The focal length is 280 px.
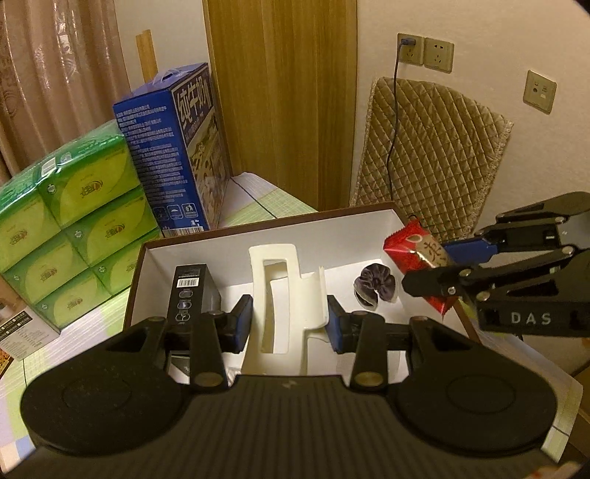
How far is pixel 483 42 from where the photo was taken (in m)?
0.42

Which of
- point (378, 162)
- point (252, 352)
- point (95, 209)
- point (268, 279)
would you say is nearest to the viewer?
point (252, 352)

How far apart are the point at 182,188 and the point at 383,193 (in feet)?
2.17

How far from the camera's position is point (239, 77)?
0.50 m

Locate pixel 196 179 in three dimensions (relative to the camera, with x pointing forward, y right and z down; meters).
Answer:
(0.391, -0.139, -0.082)

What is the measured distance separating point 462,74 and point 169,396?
810mm

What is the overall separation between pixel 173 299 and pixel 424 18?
0.85 metres

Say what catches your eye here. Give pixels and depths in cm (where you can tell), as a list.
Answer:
- shallow white box (368, 221): 35.8 cm
- dark purple scrunchie (374, 285): 35.6 cm
- white plastic holder (284, 294)
- black carton (190, 294): 30.2 cm

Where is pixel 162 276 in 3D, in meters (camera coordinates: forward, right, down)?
(0.352, -0.177, 0.060)

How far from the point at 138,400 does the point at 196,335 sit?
1.43 inches

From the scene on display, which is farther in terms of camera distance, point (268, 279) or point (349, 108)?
point (349, 108)

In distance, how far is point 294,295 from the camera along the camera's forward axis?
14.8cm

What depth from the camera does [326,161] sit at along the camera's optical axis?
0.87 m

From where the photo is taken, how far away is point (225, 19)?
0.40 m

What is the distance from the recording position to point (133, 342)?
76mm

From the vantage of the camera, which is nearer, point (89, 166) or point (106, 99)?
point (89, 166)

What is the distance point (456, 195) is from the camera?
2.145ft

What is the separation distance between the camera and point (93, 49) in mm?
745
